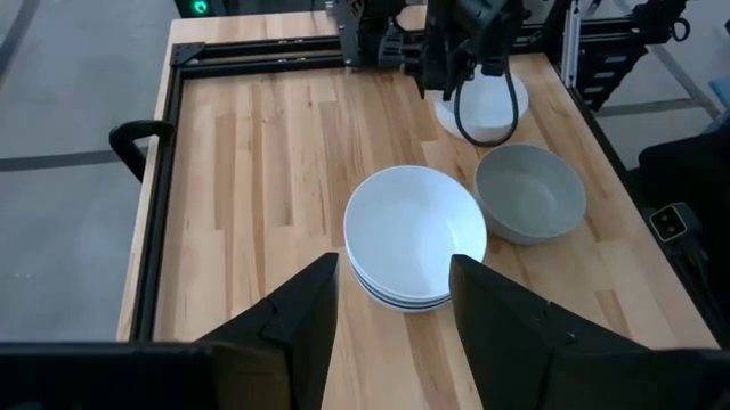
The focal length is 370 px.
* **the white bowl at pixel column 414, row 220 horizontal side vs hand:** right
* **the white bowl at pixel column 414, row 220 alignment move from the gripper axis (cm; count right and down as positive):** [4.2, 10.1]
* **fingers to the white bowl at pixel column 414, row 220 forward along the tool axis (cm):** 29.3
